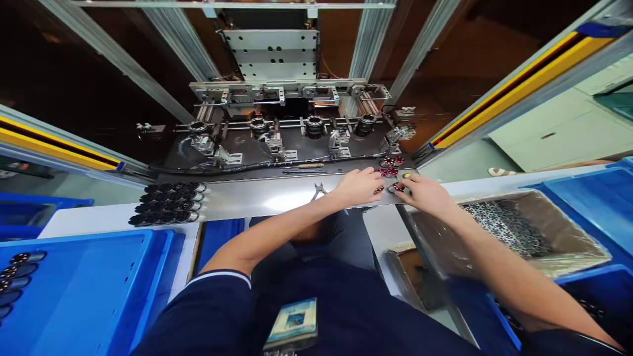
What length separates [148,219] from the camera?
0.407m

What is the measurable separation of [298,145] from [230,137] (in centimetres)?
25.2

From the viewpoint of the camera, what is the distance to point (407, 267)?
89.4 centimetres

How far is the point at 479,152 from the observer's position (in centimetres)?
166.8

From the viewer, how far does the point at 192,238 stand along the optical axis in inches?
20.90

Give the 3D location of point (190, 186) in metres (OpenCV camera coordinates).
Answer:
(-0.375, 0.030, 0.448)

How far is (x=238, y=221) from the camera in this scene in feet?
3.158

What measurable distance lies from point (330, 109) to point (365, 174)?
1636 millimetres

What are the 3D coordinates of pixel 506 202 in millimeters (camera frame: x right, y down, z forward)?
(697, 116, 573)

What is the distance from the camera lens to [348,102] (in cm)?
113.0

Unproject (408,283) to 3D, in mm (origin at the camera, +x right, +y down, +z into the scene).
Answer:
(490, 761, 848)

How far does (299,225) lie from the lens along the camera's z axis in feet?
1.052

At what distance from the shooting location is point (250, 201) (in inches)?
39.76

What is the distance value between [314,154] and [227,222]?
0.836 meters

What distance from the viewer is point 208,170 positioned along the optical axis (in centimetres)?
45.9
